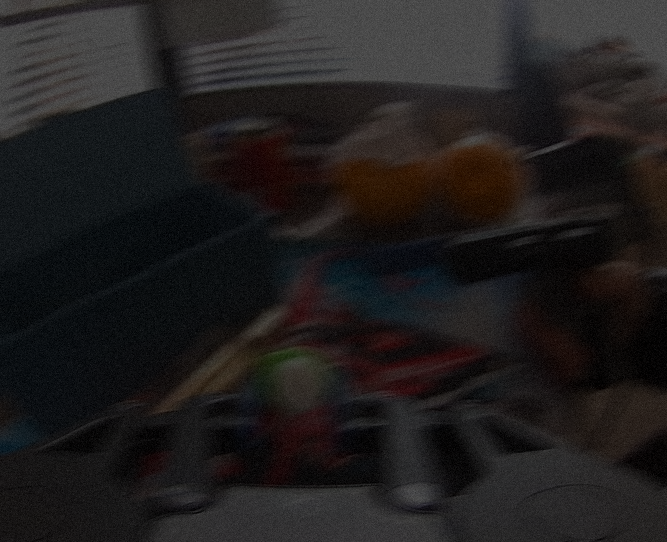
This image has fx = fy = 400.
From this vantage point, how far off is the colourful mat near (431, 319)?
316 mm
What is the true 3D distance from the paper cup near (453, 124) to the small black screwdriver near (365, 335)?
379 mm
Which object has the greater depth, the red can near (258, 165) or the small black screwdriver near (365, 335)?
The red can
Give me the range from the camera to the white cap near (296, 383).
127 mm
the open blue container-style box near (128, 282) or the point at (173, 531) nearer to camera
The point at (173, 531)
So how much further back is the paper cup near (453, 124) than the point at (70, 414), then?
310 mm
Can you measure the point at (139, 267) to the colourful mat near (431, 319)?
254 mm
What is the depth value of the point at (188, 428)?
83 mm
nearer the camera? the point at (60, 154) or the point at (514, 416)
The point at (514, 416)
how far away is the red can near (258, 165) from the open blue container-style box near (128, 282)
255 mm
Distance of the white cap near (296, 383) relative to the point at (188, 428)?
49 mm
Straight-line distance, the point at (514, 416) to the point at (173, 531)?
242 mm
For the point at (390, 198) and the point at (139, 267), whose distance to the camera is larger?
The point at (390, 198)
